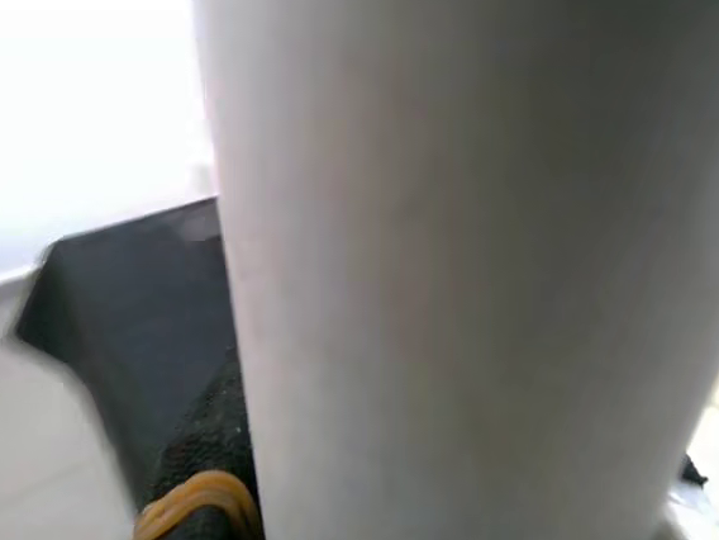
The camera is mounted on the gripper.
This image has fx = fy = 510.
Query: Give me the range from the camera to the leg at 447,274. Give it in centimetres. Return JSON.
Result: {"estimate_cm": 4.6}
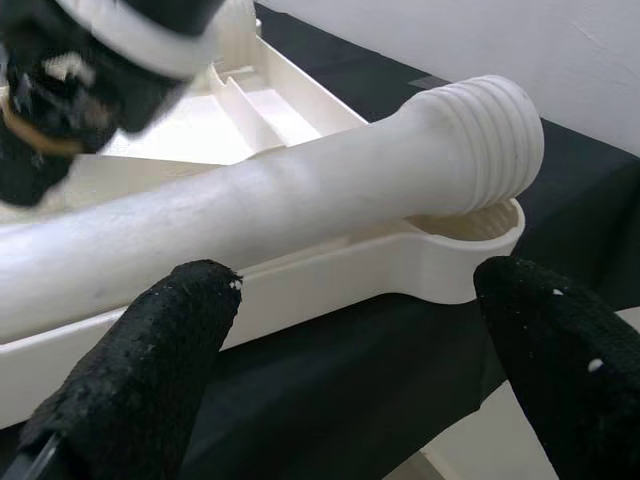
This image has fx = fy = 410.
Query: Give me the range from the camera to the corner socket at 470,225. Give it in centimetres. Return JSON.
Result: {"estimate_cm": 17.3}
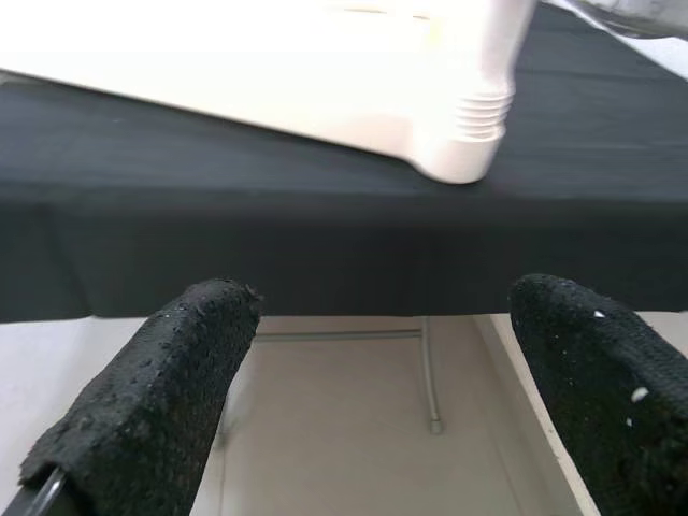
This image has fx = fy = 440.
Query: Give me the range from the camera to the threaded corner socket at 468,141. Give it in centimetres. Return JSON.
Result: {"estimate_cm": 25.3}
